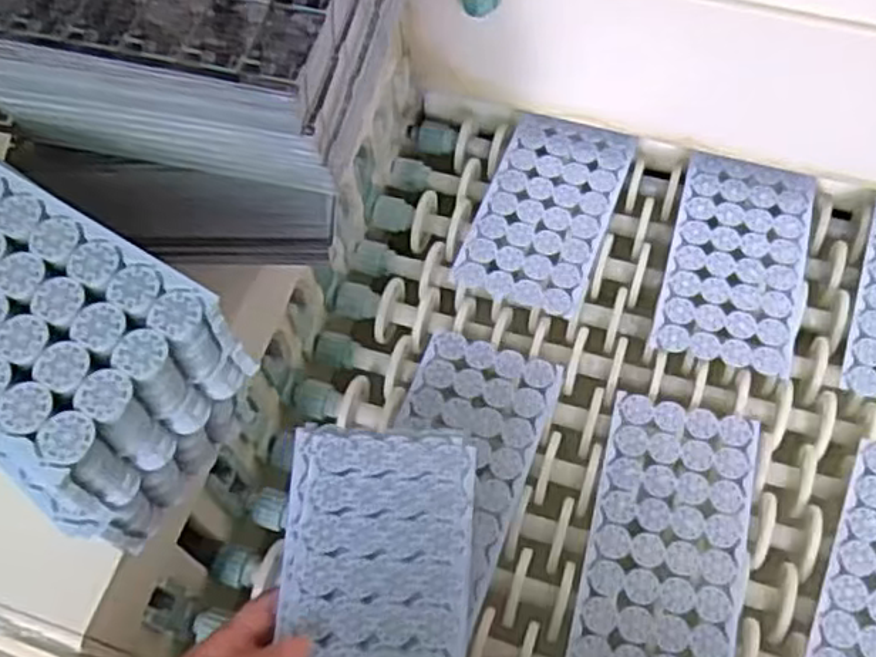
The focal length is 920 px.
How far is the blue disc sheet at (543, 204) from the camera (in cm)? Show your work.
Opposite edges: (574, 123), (510, 304)
Physical size ≈ 12.5 cm
Size in the image = √((574 - 510)² + (304 - 123)²) = 192 px
Depth = focal length · physical size / size in the image = 920 · 12.5 / 192 = 59.9 cm
